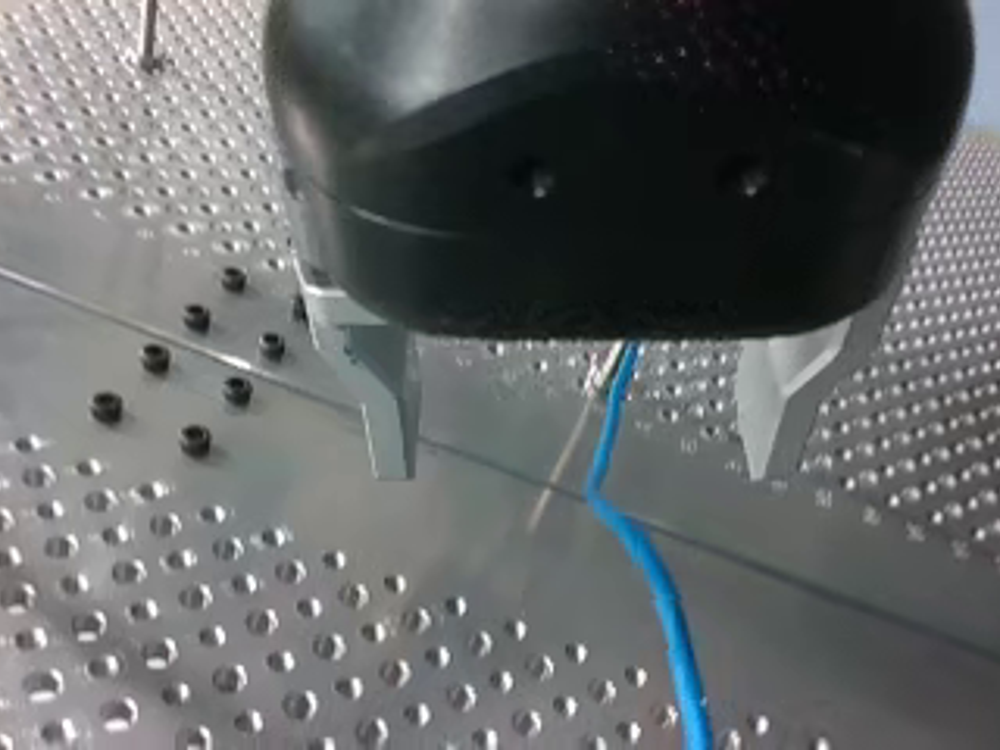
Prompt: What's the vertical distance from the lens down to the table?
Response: about 23.3 centimeters

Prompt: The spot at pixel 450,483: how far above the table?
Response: about 0.0 centimeters

